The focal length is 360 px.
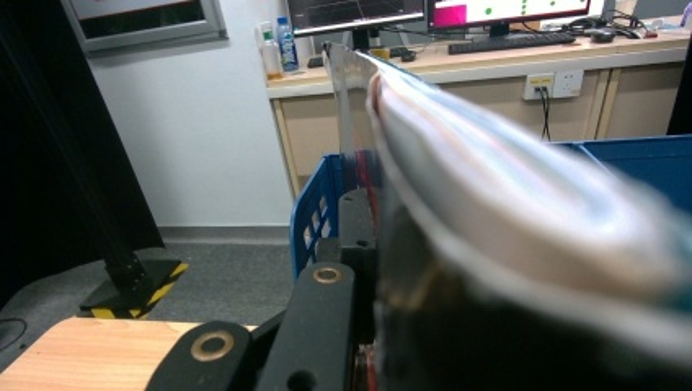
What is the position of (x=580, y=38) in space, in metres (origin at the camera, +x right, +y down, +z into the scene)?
(0.868, -0.580, 1.294)

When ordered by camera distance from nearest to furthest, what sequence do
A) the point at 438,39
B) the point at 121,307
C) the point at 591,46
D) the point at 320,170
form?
the point at 320,170, the point at 591,46, the point at 121,307, the point at 438,39

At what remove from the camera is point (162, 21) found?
130.4 centimetres

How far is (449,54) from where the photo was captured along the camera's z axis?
136.5 cm

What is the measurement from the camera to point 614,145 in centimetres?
21.9

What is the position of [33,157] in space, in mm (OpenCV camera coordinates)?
(-1123, -138, 1269)

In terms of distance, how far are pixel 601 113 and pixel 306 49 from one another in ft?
4.087

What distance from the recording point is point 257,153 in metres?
1.505

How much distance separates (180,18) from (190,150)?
52.5cm

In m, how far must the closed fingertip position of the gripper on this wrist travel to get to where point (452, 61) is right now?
1.293

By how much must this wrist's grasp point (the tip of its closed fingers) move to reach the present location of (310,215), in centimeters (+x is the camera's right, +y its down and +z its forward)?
(-3.0, 0.6, 10.7)

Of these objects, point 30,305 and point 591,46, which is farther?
point 30,305

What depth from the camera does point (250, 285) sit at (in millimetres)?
1436

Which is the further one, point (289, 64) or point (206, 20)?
point (289, 64)

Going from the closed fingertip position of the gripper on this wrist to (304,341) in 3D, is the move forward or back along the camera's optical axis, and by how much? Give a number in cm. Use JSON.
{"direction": "back", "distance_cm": 5.5}

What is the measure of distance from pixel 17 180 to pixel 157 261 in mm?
621

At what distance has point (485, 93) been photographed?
1.235 meters

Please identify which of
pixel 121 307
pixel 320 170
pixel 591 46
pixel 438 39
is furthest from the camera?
pixel 438 39

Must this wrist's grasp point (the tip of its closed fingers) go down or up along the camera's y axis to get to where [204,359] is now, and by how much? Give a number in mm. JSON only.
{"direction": "down", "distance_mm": 19}

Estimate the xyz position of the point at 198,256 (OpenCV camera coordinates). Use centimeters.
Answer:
(-69.4, 29.2, 167.8)

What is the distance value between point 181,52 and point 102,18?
32.7cm

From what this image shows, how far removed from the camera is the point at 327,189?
252 millimetres

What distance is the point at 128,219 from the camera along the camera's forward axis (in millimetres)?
1456

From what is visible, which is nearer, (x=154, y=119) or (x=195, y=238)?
(x=154, y=119)

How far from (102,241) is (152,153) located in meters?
0.424

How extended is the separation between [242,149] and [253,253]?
1.593 ft

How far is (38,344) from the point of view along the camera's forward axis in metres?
0.504
